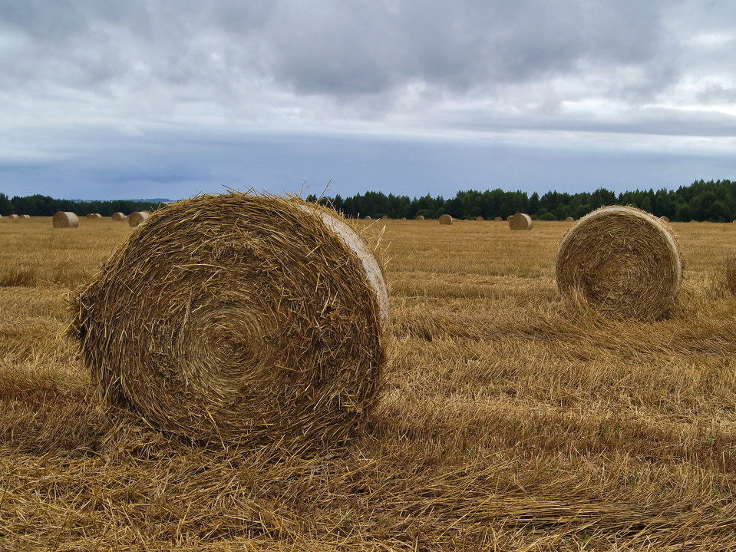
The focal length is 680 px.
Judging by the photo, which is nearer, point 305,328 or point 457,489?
point 457,489

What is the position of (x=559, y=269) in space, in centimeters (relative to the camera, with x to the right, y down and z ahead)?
(255, -8, 897)

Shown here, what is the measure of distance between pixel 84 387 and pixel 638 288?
6.32 meters

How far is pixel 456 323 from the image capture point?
755cm

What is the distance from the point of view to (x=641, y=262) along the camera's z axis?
839 cm

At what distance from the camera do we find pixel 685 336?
6.94 m

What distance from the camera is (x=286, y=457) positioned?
163 inches

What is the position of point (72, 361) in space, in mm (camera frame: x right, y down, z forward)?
(-2555, 745, 6058)

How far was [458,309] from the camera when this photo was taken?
8.84 meters

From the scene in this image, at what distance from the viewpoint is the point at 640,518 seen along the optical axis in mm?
3279

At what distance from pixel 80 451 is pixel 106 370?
55cm

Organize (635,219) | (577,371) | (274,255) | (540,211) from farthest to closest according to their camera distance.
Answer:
(540,211) → (635,219) → (577,371) → (274,255)

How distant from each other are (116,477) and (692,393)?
13.6 ft

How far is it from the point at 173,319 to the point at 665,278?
20.4ft

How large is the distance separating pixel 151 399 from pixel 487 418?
7.23ft

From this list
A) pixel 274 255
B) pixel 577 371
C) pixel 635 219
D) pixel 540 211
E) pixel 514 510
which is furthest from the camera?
pixel 540 211

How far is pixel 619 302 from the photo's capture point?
8.39 meters

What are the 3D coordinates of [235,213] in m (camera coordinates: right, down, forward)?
(-0.81, -0.38, 4.25)

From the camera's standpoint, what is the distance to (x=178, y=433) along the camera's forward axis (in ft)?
14.5

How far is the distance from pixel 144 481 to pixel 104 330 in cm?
114

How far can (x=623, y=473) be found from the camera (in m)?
3.74

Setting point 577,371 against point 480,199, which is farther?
point 480,199
